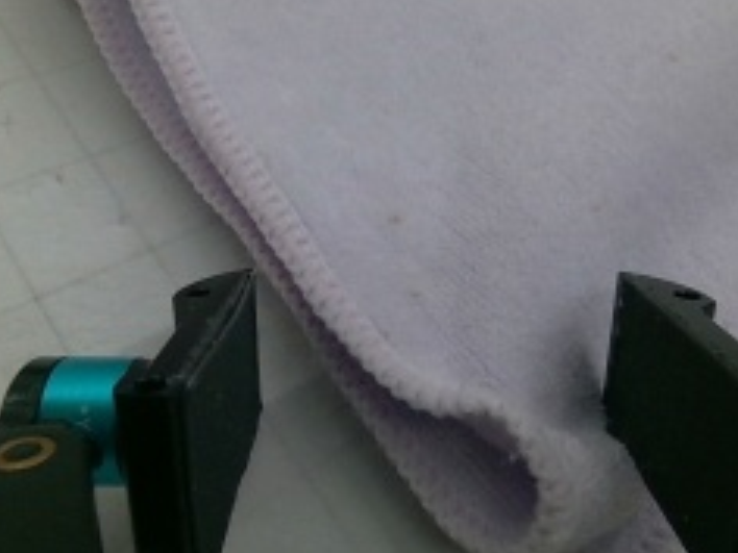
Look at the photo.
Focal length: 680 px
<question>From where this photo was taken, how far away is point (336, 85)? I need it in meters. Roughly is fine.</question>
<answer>Close to 0.13 meters.</answer>
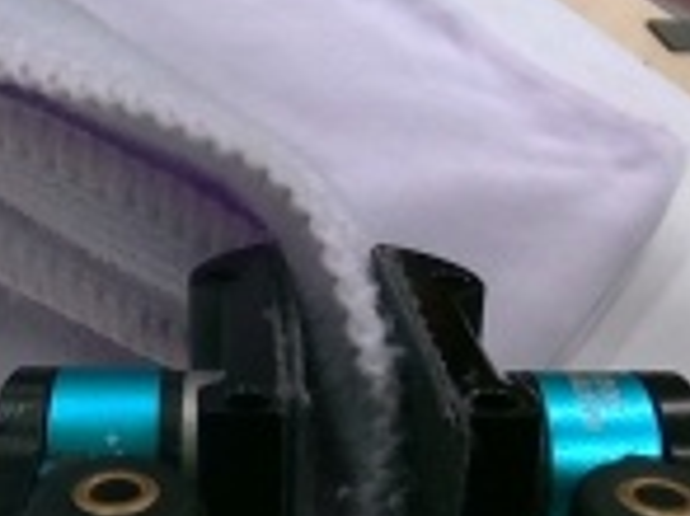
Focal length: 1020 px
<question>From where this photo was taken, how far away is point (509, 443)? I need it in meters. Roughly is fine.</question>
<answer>Close to 0.08 meters.</answer>
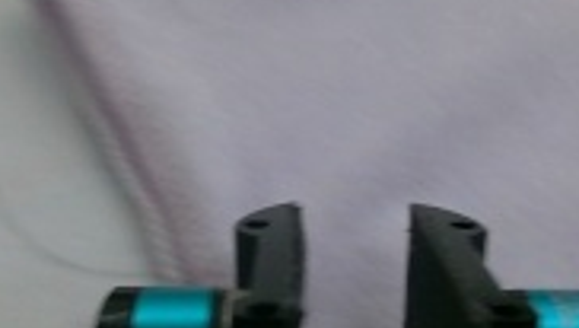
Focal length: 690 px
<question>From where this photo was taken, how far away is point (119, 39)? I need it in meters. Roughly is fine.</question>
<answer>Close to 0.16 meters.</answer>
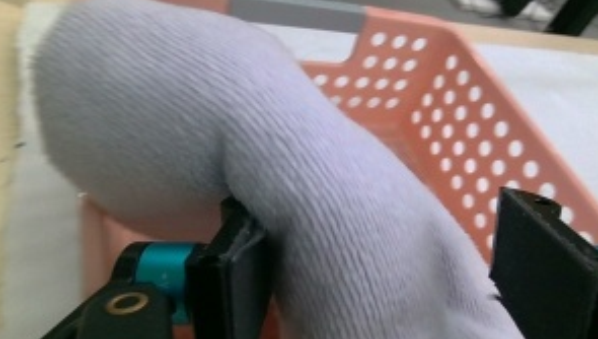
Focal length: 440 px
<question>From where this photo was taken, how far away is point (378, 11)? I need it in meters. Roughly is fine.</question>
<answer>Close to 0.26 meters.</answer>
